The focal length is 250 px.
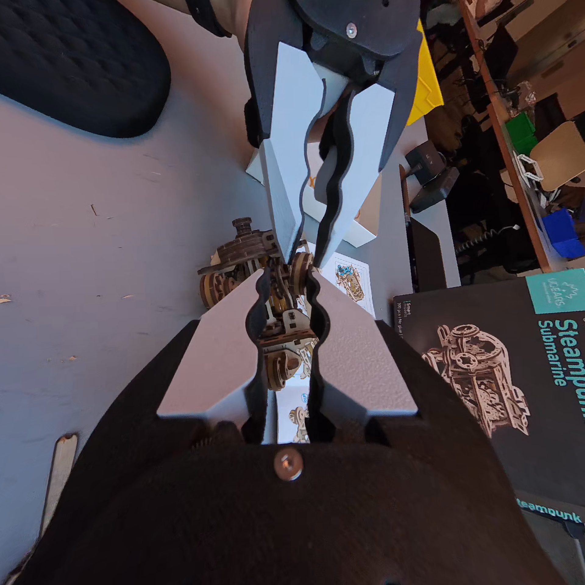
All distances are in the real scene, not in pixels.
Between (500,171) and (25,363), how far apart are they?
2312mm

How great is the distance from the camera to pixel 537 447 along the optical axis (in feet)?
0.667

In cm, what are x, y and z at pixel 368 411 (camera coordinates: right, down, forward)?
(2.0, 3.1, 6.4)

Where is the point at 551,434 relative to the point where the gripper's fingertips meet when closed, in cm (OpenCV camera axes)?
(21.4, 12.9, 4.8)

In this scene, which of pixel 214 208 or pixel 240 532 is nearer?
pixel 240 532

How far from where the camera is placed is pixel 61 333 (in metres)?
0.145

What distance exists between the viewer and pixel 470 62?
6.218 feet

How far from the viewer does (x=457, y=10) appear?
280.2cm

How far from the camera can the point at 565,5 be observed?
4.570m

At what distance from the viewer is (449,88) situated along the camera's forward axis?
3718 millimetres

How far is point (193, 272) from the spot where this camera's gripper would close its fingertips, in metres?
0.091

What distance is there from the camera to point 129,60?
0.194m

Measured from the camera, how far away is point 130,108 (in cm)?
18.6

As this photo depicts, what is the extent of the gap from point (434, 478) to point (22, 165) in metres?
0.253

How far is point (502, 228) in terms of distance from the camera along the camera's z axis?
4.599 ft

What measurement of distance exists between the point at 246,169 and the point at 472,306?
0.283 metres

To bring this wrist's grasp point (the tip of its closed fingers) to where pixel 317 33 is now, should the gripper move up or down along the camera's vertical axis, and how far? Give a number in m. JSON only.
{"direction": "up", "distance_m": 0.108}

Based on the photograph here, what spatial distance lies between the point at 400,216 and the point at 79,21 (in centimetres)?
42.5

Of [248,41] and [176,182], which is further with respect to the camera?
[176,182]

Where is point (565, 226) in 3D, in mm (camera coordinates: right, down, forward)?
(1561, -379, 1403)

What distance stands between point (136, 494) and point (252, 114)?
6.73 inches

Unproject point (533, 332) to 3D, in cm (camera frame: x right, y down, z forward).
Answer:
(22.5, 3.8, 22.9)

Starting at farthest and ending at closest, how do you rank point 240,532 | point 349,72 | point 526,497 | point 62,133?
point 526,497 > point 62,133 > point 349,72 > point 240,532

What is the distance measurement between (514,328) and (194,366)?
0.295 metres

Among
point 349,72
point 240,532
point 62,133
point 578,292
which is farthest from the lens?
point 578,292

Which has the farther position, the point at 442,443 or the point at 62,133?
the point at 62,133

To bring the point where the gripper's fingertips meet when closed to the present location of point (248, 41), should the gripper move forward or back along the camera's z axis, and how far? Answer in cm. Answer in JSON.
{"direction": "back", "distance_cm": 4.4}
